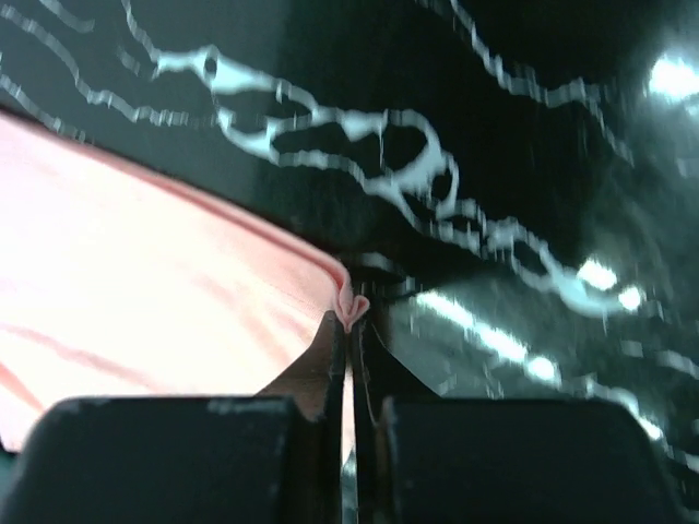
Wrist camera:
The vector from the hem at (251, 223) to the surface at (561, 157) has a length of 10.0 cm.
The hem at (251, 223) sits 15.2 cm from the camera.
Comparing how far the surface at (376, 190) and the surface at (189, 306) are from the camera, the nearer is the surface at (376, 190).
